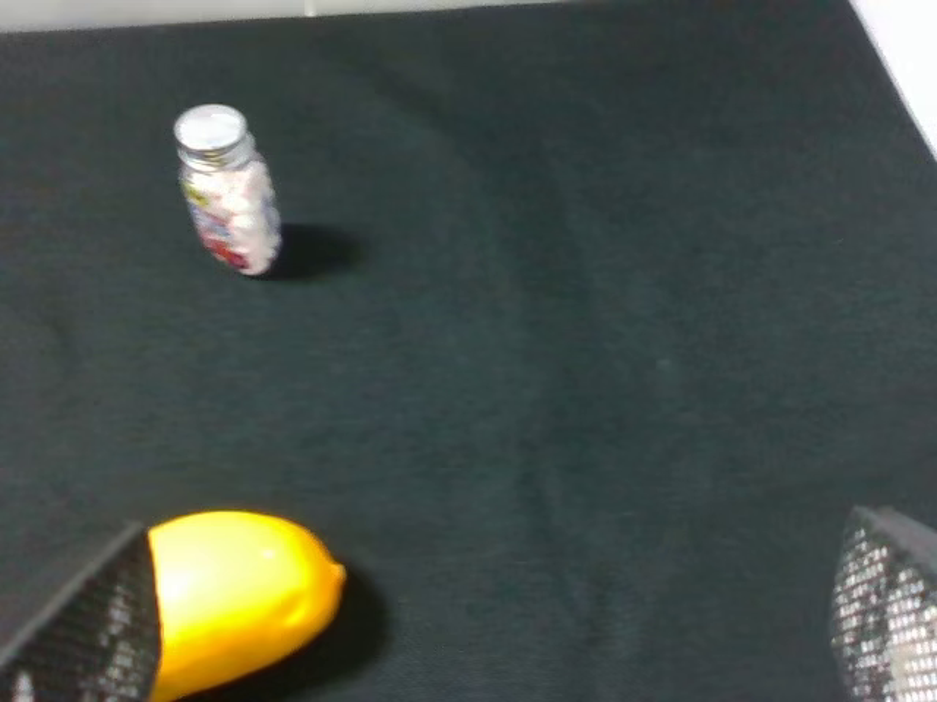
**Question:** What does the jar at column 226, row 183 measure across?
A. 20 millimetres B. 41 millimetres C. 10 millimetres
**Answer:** B

